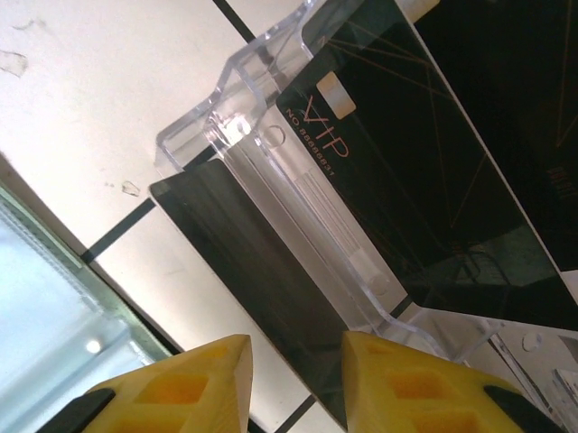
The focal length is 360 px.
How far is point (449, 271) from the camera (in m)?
0.10
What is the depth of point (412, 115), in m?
0.07
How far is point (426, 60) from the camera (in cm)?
6.4
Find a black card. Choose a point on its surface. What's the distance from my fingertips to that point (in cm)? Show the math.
Where the fingertips would meet: pixel (296, 351), depth ~ 9.3 cm
Black card: pixel (374, 113), depth ~ 8.2 cm
Ahead = object depth - fingertip depth = 8.2 - 9.3 = -1.1 cm
Right of the fingertips ~ 1.8 cm
Down from the fingertips ~ -5.9 cm
Straight-line distance = sqrt(ahead**2 + right**2 + down**2) = sqrt((-1.1)**2 + 1.8**2 + (-5.9)**2) = 6.3 cm
